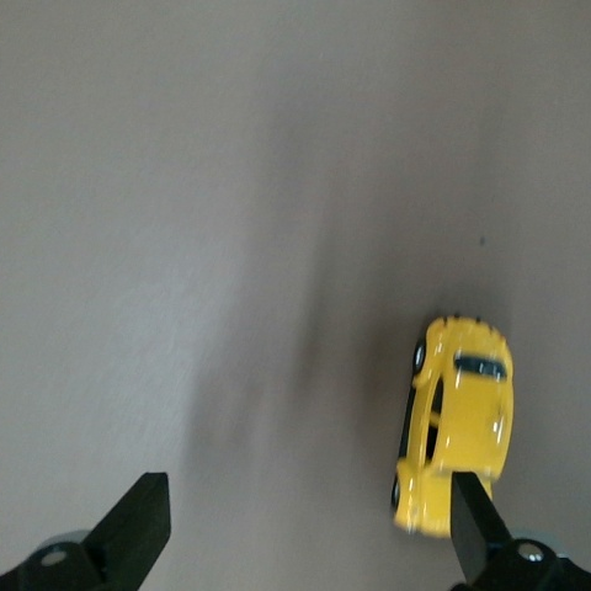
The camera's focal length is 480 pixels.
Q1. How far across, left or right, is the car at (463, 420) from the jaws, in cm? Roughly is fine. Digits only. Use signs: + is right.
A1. 6

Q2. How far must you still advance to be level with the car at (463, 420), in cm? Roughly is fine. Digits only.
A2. 5

